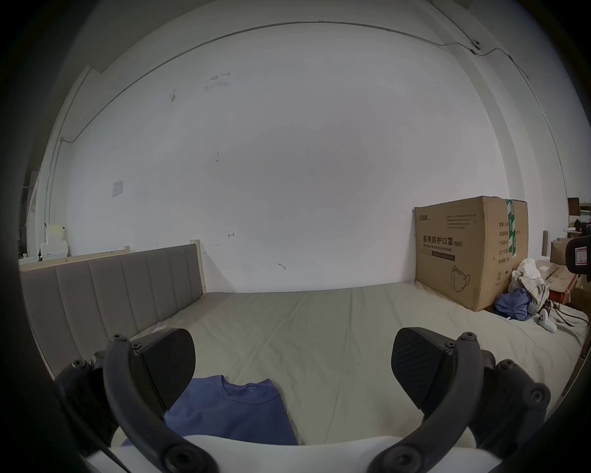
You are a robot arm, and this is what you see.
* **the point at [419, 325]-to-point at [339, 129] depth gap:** 562 mm
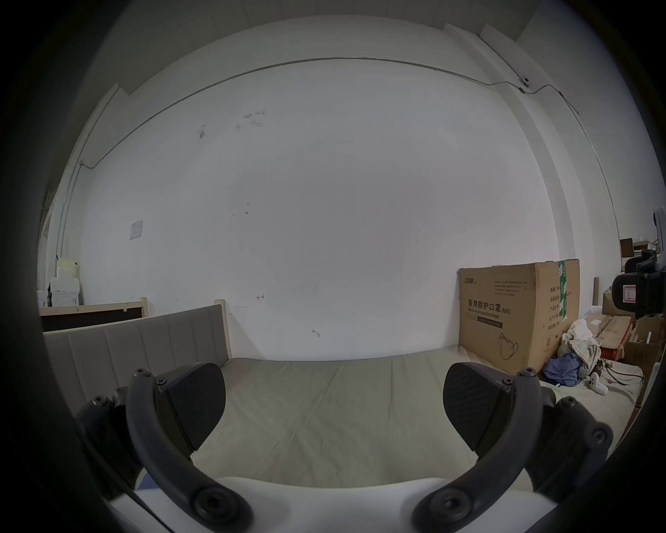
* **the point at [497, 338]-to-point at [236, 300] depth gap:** 438 mm
